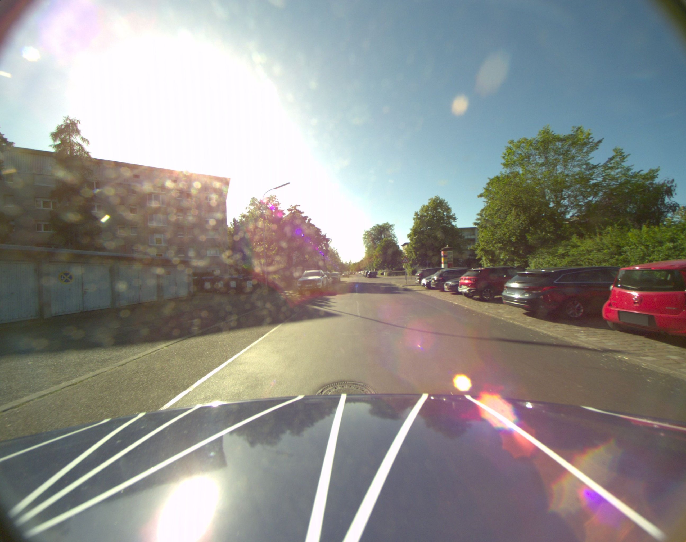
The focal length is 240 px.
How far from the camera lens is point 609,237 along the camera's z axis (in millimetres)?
11000

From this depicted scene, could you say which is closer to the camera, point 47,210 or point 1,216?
point 1,216

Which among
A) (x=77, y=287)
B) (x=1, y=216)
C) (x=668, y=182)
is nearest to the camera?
(x=77, y=287)

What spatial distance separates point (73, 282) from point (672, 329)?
19.1 metres

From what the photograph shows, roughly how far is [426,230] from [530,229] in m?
41.4

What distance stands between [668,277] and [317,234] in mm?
39425

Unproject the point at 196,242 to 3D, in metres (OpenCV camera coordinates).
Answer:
(-21.39, -4.50, 34.84)

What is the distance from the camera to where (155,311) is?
39.5 feet

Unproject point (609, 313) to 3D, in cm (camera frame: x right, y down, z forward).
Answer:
(574, 87, 523)

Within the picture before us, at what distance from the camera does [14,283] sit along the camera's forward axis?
890 centimetres

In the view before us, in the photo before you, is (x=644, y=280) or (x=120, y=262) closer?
(x=644, y=280)

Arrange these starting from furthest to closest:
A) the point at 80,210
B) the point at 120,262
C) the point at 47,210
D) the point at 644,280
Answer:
the point at 47,210 → the point at 80,210 → the point at 120,262 → the point at 644,280

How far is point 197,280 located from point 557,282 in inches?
951

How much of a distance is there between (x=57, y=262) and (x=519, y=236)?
24361 millimetres

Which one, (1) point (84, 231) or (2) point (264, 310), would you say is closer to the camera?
(2) point (264, 310)

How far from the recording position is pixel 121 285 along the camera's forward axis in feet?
42.5

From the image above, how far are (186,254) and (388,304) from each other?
110 feet

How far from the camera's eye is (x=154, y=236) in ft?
107

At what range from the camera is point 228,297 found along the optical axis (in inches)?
665

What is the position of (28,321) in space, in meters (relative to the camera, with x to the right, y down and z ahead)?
(-12.14, 1.85, 9.26)

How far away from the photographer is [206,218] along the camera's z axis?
35.6m

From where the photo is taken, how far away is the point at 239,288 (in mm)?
18692

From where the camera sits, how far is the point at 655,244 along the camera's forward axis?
9.29m
